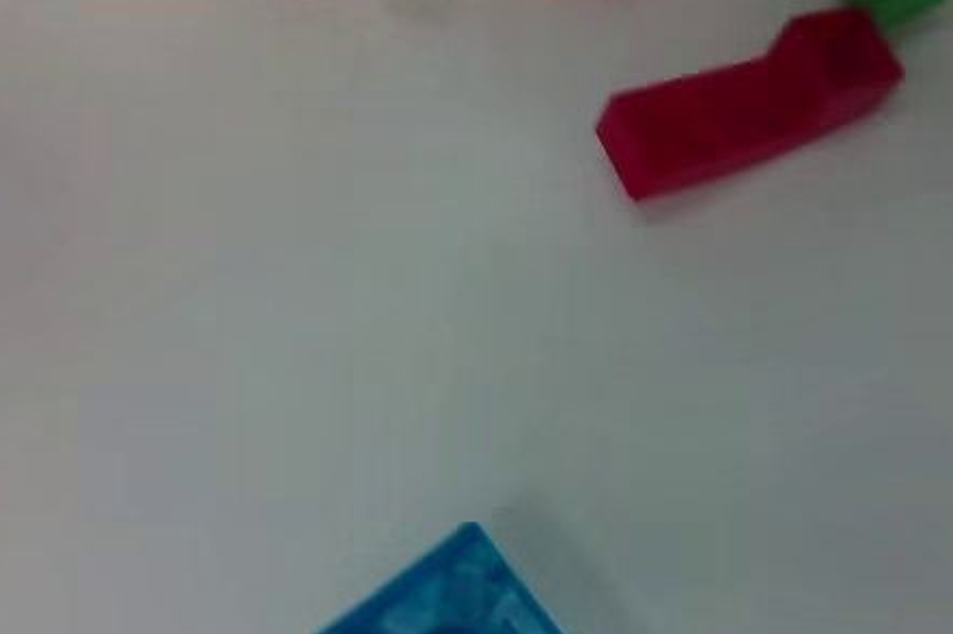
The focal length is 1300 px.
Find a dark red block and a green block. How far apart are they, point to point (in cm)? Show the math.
Dark red block: pixel (680, 132), depth ~ 21.1 cm
Green block: pixel (902, 3), depth ~ 21.8 cm
Difference across the image ~ 4.4 cm
Depth difference = 21.8 - 21.1 = 0.7 cm
Straight-line distance = sqrt(difference across the image**2 + depth difference**2) = sqrt(4.4**2 + 0.7**2) = 4.5 cm
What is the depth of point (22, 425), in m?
0.212
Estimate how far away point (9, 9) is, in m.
0.233
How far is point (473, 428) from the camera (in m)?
0.210
